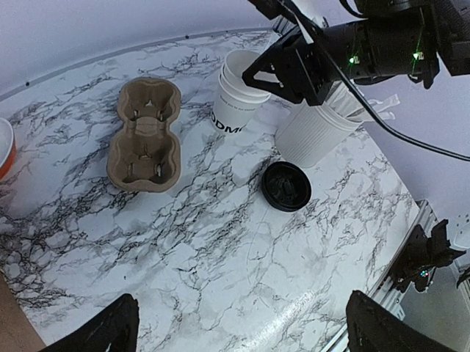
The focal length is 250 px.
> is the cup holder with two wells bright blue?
No, the two-well cup holder is brown.
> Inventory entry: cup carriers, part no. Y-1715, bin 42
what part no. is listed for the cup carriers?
The part no. listed for the cup carriers is Y-1715.
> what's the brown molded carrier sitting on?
It's sitting on the white and grey marble-patterned surface.
> Hey, how wide's the lid at x=286, y=185?
approx. 9.0 centimetres
> Which is farther from the spot the photo was taken from, the lid at x=286, y=185 or the carrier at x=147, y=136?
the lid
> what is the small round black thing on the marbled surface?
It looks like a black plastic cup lid.
